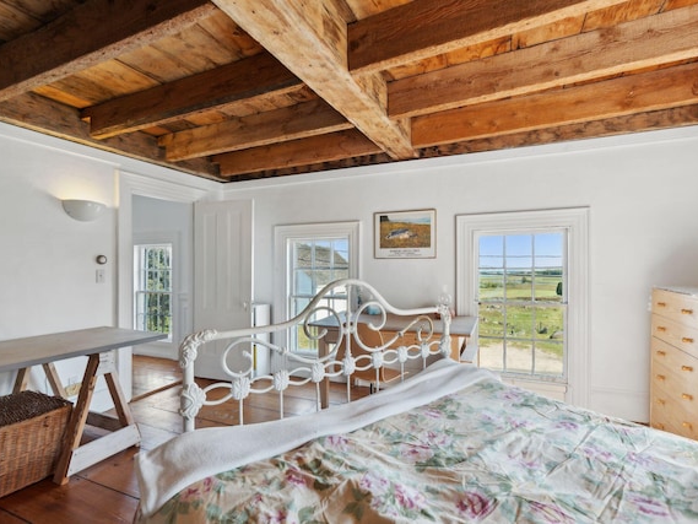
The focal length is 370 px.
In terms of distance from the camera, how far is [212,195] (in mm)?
4518

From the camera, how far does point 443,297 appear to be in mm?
3551

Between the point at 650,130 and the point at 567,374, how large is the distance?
2095 millimetres

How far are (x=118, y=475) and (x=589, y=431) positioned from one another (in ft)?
8.62

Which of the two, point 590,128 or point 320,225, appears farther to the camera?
point 320,225

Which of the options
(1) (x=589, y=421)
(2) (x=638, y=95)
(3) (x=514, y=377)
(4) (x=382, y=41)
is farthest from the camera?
(3) (x=514, y=377)

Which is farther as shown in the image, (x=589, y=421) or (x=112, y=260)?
(x=112, y=260)

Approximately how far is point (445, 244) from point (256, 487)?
295 centimetres

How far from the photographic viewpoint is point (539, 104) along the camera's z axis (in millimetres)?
2604

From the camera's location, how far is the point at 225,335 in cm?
142

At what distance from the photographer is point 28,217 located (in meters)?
2.84

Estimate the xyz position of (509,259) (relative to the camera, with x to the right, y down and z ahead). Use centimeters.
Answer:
(150, -2, 341)

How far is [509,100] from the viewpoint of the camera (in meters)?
2.68

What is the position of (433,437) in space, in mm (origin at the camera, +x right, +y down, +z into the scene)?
(302, 624, 1311)

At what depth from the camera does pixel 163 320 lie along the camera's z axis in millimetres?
5554

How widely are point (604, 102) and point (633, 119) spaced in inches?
26.9

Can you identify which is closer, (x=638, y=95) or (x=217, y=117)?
(x=638, y=95)

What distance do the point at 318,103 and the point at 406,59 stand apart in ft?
3.65

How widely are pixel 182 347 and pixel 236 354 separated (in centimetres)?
287

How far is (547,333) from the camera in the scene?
328cm

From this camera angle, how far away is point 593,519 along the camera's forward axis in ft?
2.89

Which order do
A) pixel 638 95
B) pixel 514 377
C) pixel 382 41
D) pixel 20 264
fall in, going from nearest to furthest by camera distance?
1. pixel 382 41
2. pixel 638 95
3. pixel 20 264
4. pixel 514 377

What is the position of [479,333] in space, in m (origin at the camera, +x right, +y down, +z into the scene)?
(1.24, 0.68, 3.50)
